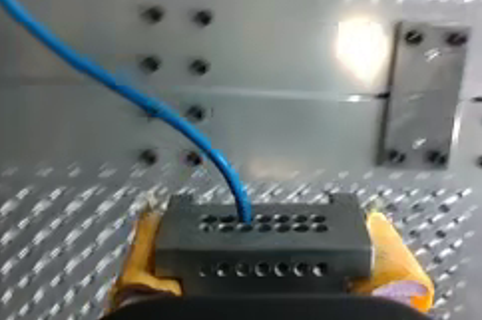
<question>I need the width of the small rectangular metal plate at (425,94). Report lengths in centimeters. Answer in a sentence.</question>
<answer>From the image, the width of the small rectangular metal plate at (425,94) is estimated at 5.1 cm.</answer>
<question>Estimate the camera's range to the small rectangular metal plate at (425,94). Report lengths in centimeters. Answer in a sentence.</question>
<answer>Relative to the camera, the small rectangular metal plate at (425,94) sits at a depth of 40.7 cm.</answer>
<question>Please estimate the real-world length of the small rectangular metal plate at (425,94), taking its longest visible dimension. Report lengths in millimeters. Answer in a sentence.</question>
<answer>The overall length of the small rectangular metal plate at (425,94) works out to 98 mm.</answer>
